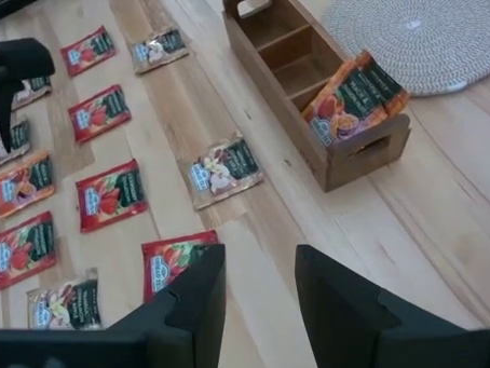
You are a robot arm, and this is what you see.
- How much more forward travel do the fingers need to be level with the orange tea sachet at (24, 185) in mm?
- 299 millimeters
- Please estimate how far the red tea sachet at (22, 247) lies ahead of the gripper tips along its pointing axis. [mm]
- 236 millimeters
- Lateral shift needed to align the end effector with the orange tea sachet at (24, 185) in mm?
- 255 millimeters to the left
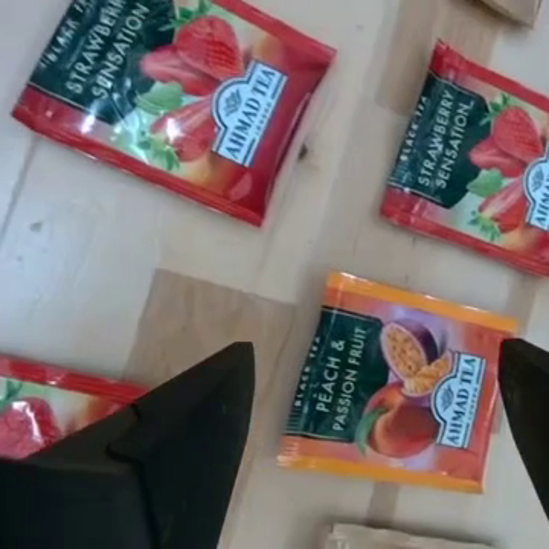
- How much more forward travel do the fingers need to be level with the red tea sachet at (171, 86) in mm?
- 62 millimeters
- Lateral shift needed to align the end effector with the red tea sachet at (171, 86) in mm?
- 60 millimeters to the left
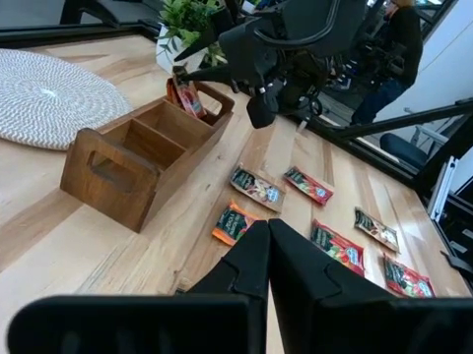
- How much more forward travel do the fingers need to be level with the red tea sachet at (340, 249) in mm?
- 245 millimeters
- Lateral shift needed to align the end effector with the red tea sachet at (340, 249) in mm?
- 112 millimeters to the right
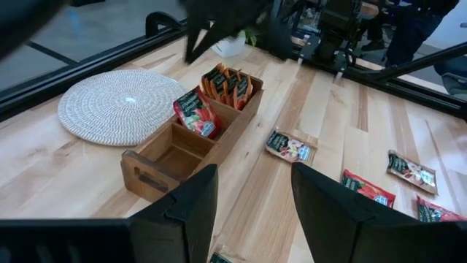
- How much more forward travel do the fingers need to be level with the wooden tray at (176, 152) in mm?
- 195 millimeters
- Lateral shift needed to align the end effector with the wooden tray in mm?
- 90 millimeters to the left
